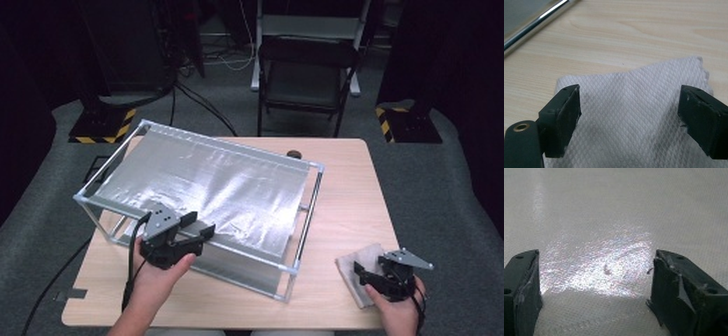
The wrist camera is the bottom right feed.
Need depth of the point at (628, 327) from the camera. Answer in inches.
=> Approximately 4.8 in.
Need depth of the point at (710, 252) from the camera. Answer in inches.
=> Approximately 8.1 in.
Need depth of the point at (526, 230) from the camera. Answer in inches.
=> Approximately 7.7 in.
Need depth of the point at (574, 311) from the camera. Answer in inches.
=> Approximately 5.3 in.
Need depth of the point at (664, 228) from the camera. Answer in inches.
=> Approximately 8.7 in.
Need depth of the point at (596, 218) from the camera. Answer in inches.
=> Approximately 8.8 in.
